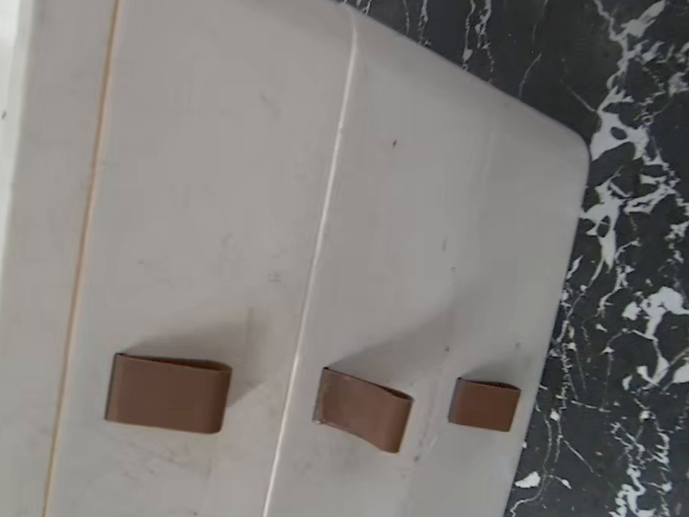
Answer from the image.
The surface at (x=501, y=60) sits thirteen inches from the camera.
From the lens, the surface at (x=319, y=364) is about eight inches away.
From the look of it, the surface at (x=309, y=334) is eight inches from the camera.
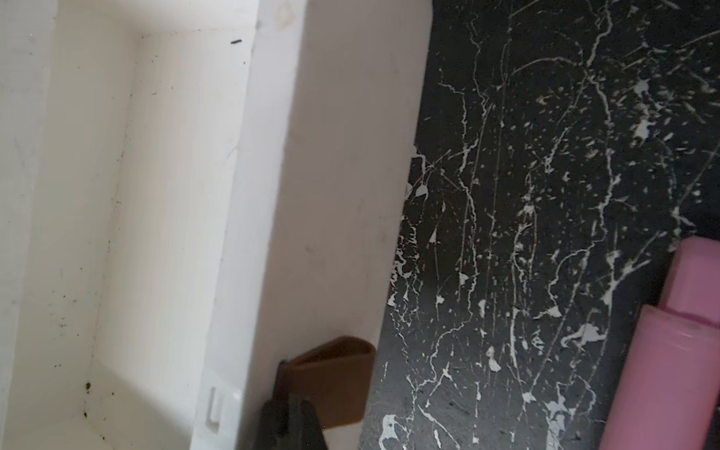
The surface at (x=704, y=51) sits nine inches from the camera.
From the lens, the surface at (x=200, y=140) is about seven inches away.
From the look of it, the surface at (x=692, y=158) is nine inches from the camera.
